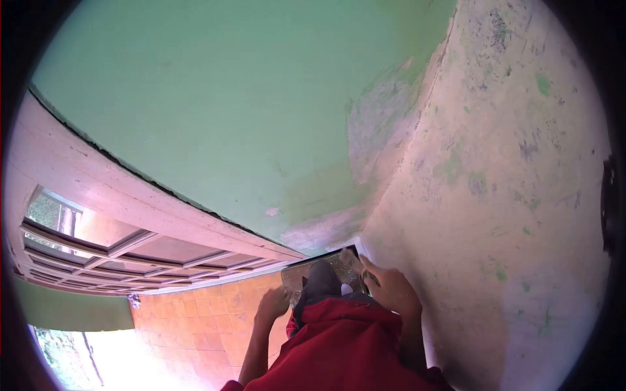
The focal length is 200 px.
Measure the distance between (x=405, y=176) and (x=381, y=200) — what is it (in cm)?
17.8

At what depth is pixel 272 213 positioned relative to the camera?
368mm

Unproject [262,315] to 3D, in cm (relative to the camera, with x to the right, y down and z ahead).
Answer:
(-11.2, 25.1, 39.8)

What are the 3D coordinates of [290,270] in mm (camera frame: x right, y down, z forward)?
(-144, 457, 1359)

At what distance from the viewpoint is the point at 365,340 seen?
311 mm

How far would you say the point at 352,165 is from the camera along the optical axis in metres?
0.28

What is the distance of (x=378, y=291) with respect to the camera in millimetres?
356

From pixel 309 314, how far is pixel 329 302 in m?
0.07

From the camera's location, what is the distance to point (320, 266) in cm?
86.0

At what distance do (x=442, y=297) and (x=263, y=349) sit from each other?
1.279 ft

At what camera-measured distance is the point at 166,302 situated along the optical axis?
1.59m

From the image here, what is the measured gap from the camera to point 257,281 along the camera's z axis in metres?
1.66

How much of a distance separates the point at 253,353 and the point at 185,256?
1.244 ft

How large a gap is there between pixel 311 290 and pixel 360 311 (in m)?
0.21

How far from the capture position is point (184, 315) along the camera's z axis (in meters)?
1.54

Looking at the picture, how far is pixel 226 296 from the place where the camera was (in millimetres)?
1616

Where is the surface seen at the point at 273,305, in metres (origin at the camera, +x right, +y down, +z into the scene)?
(-0.088, 0.234, 0.421)
